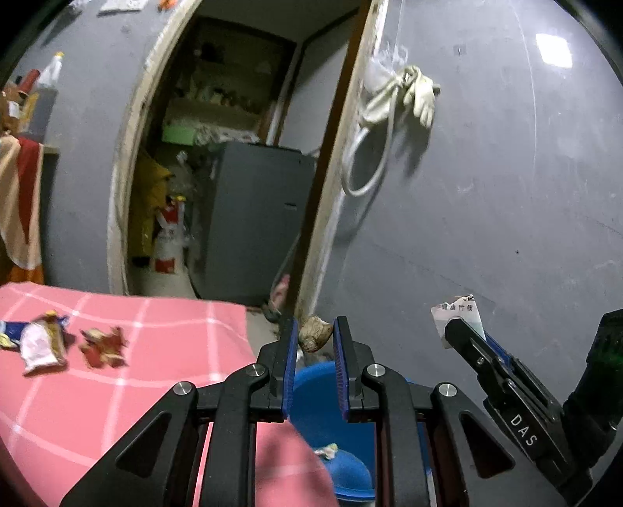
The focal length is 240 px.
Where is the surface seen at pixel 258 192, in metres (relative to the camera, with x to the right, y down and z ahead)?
(-0.255, -0.329, 1.063)

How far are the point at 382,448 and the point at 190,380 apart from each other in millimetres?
207

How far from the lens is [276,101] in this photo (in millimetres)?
1630

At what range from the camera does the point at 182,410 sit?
2.19 inches

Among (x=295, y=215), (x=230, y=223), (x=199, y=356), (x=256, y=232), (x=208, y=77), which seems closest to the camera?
(x=199, y=356)

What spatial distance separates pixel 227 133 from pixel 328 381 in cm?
190.3

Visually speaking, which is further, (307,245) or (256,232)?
(256,232)

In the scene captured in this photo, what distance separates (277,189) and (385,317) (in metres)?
0.764

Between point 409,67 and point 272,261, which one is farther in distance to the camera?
point 272,261

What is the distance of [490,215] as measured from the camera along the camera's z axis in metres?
0.493

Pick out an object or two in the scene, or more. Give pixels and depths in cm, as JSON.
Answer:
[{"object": "small crumpled brown scrap", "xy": [314, 334], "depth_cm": 12.0}, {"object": "grey cabinet", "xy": [249, 218], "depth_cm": 108.5}, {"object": "pink checked table", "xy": [155, 351], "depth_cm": 21.5}, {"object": "blue bin", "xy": [322, 397], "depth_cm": 40.4}, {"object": "wrapper", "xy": [458, 309], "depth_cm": 14.3}]

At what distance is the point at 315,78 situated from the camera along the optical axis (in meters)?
1.279

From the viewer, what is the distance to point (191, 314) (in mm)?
293

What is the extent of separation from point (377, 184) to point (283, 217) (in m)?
0.530

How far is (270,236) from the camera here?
46.74 inches

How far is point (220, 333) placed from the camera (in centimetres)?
27.2

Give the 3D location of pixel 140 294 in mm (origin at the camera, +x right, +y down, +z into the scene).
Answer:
(-971, 179, 1081)

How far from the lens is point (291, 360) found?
0.288 feet
